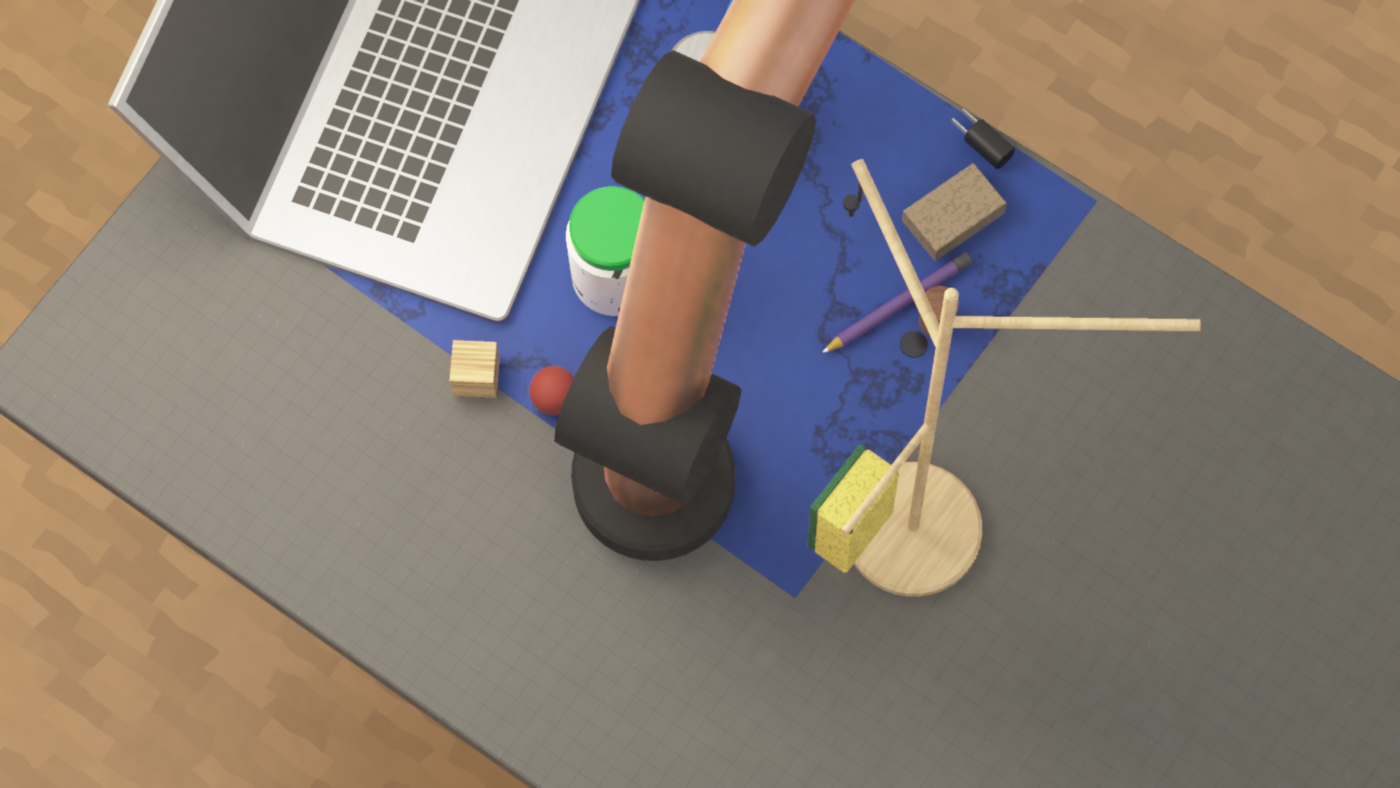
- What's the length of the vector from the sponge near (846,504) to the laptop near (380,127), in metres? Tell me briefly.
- Estimated: 0.6 m.
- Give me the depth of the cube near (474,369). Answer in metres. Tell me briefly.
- Around 2.5 m.
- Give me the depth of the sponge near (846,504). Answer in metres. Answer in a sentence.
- The camera is 2.3 m from the sponge near (846,504).
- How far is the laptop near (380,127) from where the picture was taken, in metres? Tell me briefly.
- Close to 2.6 m.
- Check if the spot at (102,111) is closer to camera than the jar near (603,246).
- nope
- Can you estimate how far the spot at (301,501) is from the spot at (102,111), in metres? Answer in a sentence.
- It comes to 1.2 m.
